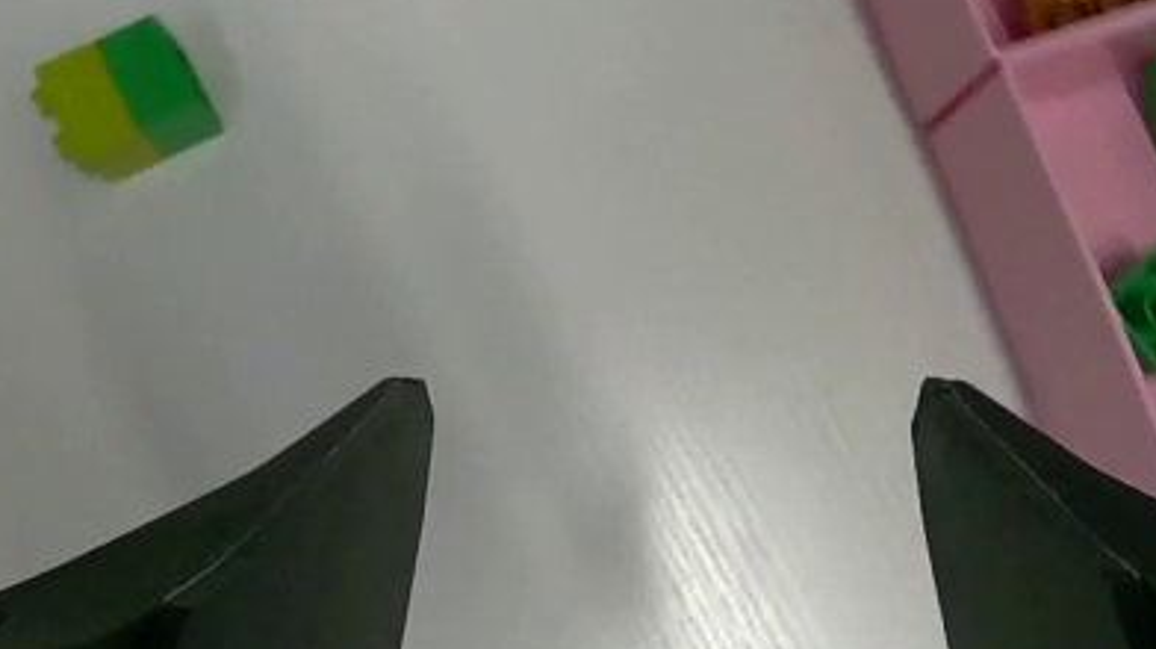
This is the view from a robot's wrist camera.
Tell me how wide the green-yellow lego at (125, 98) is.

Looks like 4.2 centimetres.

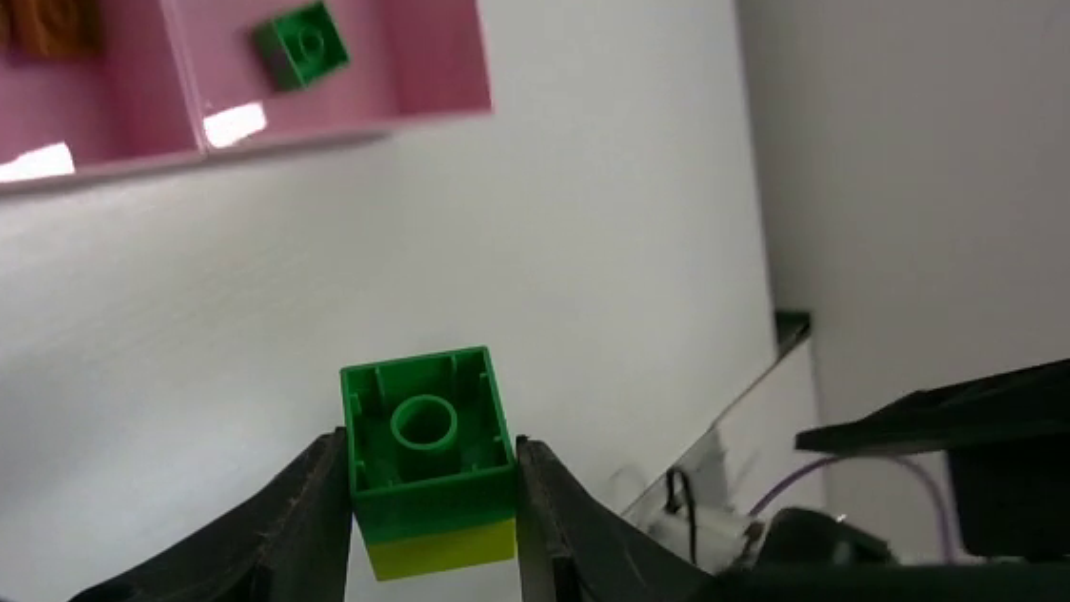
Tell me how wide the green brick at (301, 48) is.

Looks like 3.6 centimetres.

